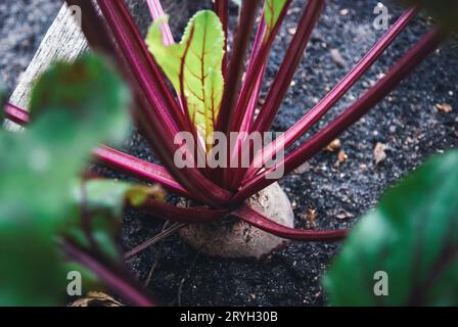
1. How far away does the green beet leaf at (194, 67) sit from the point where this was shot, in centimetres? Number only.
48.5
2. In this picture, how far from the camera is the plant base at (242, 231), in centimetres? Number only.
56.1
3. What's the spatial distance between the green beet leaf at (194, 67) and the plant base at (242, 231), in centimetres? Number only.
12.9
